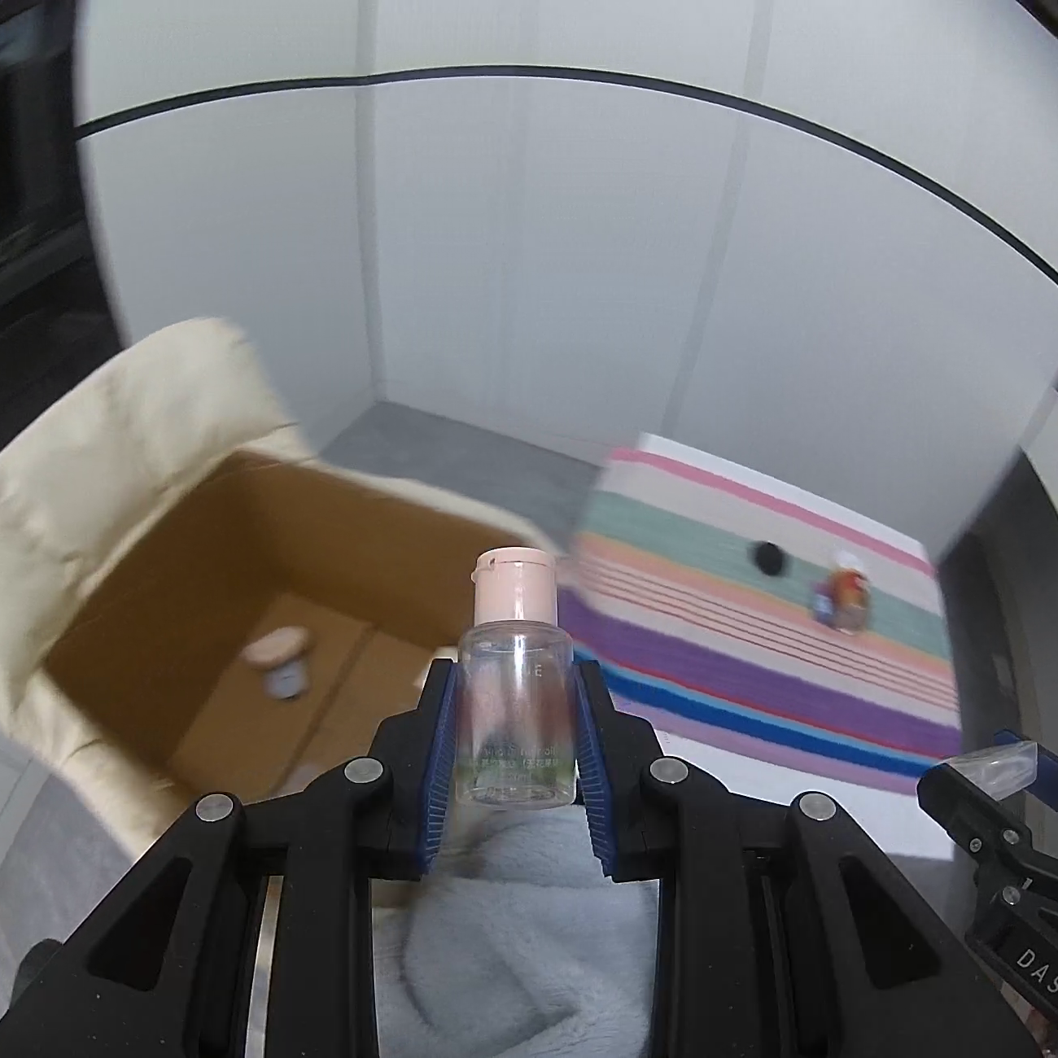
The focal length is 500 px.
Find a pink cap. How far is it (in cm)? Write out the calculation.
Position in the image: (515, 578)
Opposite edges: (476, 585), (555, 585)
Size in the image = 555 - 476 = 79 px
Real size ≈ 2.1 cm
Depth = focal length * real size / size in the image = 500 * 2.1 / 79 = 13.3 cm
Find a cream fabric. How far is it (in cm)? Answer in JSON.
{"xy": [127, 431], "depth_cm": 42.6}
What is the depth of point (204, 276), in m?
0.791
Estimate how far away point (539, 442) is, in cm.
144.4
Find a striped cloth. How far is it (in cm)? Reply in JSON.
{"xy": [714, 648], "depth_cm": 51.2}
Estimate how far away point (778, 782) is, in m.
0.409
